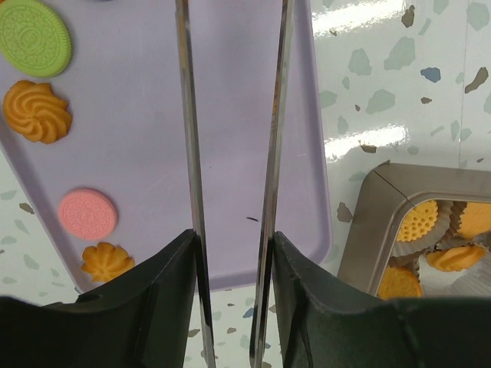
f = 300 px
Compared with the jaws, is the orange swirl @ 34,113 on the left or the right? left
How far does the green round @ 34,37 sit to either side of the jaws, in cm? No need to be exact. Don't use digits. left: twelve centimetres
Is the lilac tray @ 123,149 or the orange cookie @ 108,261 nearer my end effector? the lilac tray
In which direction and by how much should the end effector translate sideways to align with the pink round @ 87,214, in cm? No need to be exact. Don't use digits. left: twelve centimetres
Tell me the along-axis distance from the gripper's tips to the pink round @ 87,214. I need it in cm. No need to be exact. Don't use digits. six centimetres
